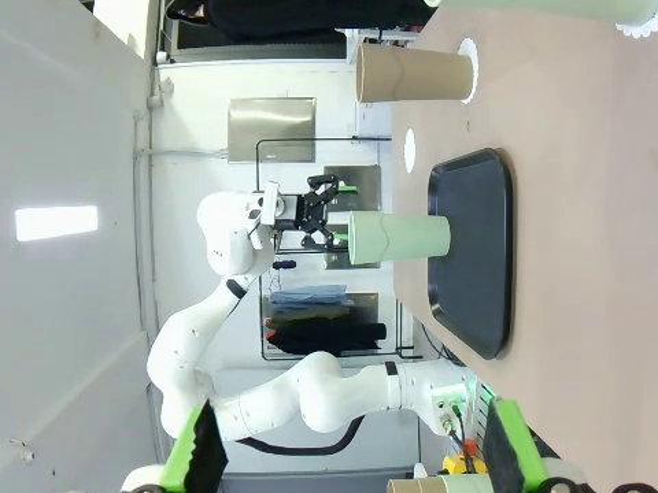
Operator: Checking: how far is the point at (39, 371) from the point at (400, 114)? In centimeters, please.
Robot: around 229.9 centimeters
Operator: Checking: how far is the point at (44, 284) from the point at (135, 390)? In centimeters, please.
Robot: around 163.9 centimeters
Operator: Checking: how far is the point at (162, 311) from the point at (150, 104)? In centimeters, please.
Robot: around 190.5 centimeters
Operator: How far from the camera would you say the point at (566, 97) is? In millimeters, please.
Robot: around 409 millimeters
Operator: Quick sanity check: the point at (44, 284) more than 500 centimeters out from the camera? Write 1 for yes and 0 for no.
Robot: 0
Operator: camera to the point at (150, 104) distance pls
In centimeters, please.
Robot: around 425.9 centimeters
